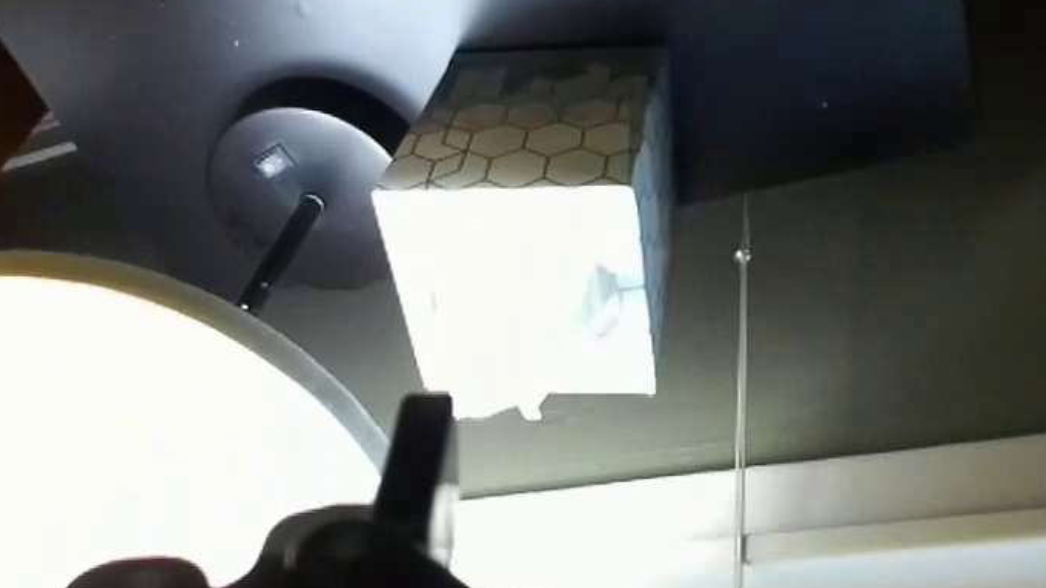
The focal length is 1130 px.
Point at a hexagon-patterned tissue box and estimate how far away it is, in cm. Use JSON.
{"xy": [523, 195], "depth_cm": 45.6}
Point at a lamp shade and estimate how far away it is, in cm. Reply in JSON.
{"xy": [79, 421], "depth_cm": 35.3}
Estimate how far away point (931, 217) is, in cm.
74.4
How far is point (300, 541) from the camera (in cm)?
11.7
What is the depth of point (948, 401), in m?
0.649
